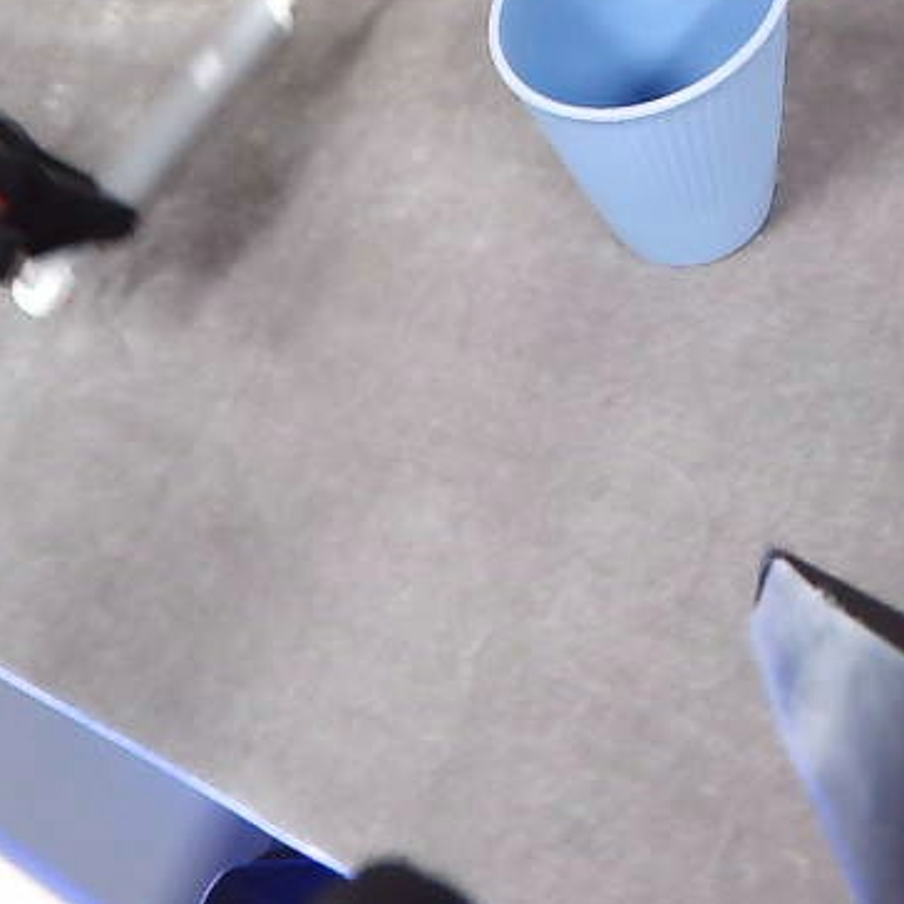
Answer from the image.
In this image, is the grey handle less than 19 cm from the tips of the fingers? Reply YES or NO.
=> NO
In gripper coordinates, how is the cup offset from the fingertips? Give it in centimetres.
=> For the jaws to reach the cup, they need to travel 9 cm to the right, 5 cm up and 26 cm forward.
